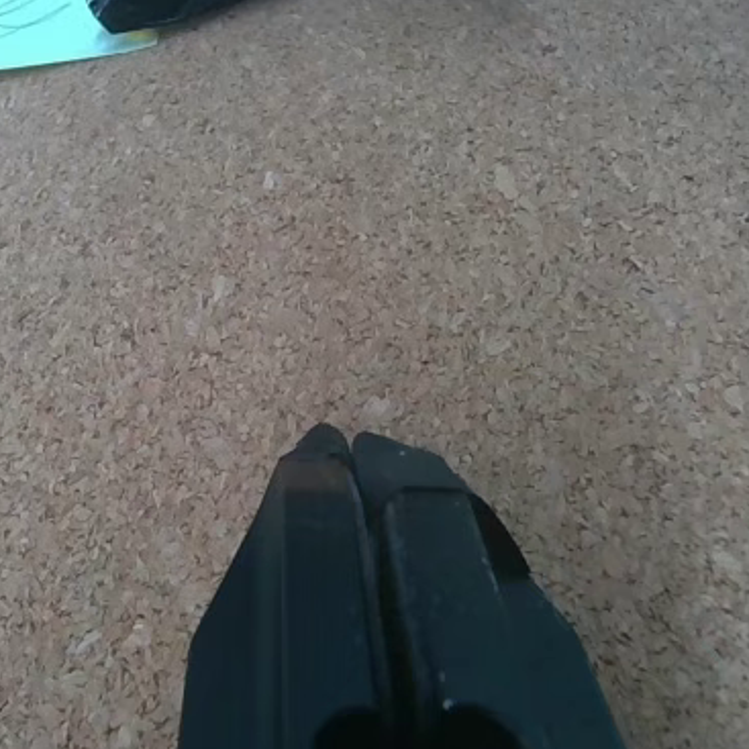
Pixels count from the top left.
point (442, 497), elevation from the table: 2 cm
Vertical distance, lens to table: 9 cm
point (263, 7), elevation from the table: 0 cm
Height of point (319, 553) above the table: 3 cm
